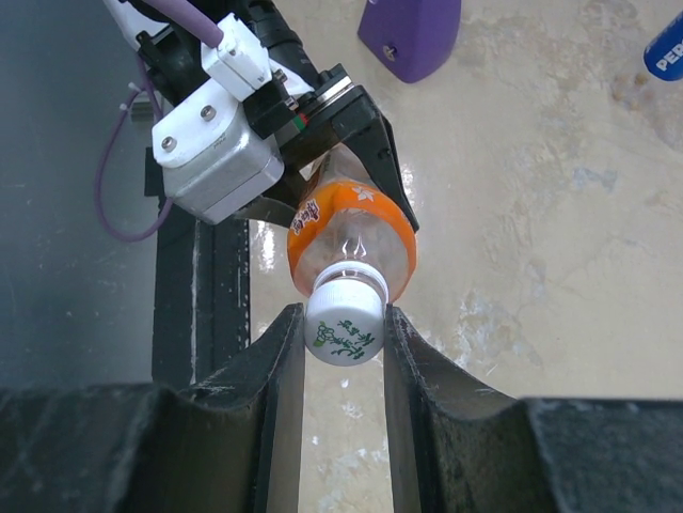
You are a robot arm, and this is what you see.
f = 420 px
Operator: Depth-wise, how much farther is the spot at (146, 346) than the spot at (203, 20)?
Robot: Around 35.3 centimetres.
